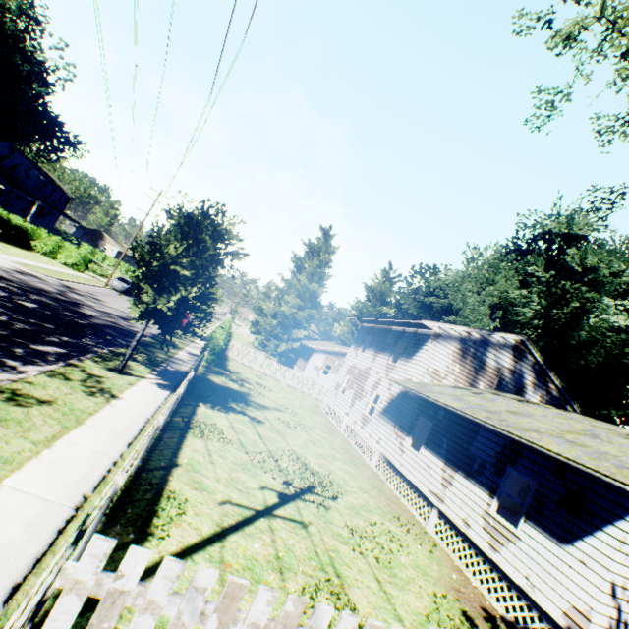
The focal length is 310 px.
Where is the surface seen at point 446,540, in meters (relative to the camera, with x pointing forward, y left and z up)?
(10.86, -4.56, -7.79)

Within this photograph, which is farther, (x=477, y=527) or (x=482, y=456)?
(x=482, y=456)

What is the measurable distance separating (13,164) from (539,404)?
230 feet

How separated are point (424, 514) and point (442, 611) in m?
6.50

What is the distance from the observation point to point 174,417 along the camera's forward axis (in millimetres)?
10383

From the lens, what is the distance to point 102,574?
2.52 metres

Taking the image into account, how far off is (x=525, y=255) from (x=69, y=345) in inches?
1846

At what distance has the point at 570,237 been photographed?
31344 millimetres

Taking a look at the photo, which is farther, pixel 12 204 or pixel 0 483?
pixel 12 204

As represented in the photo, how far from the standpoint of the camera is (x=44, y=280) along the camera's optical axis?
21.1 m

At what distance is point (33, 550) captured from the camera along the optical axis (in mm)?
4047

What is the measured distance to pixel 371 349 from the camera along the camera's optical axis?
23.2 metres

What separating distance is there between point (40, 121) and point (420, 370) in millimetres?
90816

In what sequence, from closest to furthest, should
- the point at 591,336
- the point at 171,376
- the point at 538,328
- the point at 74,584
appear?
the point at 74,584, the point at 171,376, the point at 591,336, the point at 538,328

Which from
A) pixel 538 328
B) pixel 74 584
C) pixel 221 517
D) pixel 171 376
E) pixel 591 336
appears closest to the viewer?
pixel 74 584

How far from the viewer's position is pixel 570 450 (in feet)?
26.9

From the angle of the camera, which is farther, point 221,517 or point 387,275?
point 387,275

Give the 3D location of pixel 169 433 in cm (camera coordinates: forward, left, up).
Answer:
(910, 420, -346)

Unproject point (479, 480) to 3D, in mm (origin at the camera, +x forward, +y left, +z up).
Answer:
(10781, -5643, -5677)

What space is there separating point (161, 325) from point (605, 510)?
14.3 m

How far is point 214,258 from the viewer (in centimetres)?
1127

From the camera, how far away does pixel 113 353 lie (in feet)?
43.5

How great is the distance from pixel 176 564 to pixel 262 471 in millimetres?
7717
